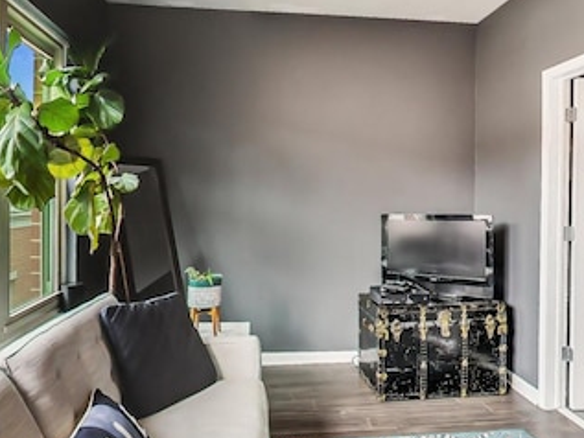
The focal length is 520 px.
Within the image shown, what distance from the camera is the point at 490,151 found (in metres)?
4.00

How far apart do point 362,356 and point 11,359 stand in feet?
8.91

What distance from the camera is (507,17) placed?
3703 millimetres

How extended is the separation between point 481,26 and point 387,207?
1.65m

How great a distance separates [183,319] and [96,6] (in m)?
2.46

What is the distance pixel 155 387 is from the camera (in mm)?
2238

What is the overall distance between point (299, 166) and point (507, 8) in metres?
1.94

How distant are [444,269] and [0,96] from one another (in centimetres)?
290

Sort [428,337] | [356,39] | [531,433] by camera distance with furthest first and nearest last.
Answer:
[356,39], [428,337], [531,433]

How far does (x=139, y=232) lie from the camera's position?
13.3 feet

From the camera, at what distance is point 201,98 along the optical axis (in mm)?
4096

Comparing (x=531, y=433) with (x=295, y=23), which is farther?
(x=295, y=23)

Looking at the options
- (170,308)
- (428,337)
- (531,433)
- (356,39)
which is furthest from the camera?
(356,39)

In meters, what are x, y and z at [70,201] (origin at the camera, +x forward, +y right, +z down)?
(2.84, -1.17, -0.10)

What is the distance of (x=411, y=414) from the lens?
3246mm

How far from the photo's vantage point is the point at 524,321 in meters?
3.58

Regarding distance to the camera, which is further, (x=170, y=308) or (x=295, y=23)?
(x=295, y=23)

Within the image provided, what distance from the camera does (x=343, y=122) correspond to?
4.17m

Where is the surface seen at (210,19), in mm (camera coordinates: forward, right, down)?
(4066, -620, -1556)

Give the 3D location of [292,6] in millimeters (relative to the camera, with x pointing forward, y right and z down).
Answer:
(3923, 9, -1612)

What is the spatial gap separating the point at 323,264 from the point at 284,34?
1852 millimetres

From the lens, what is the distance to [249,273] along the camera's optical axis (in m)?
4.16
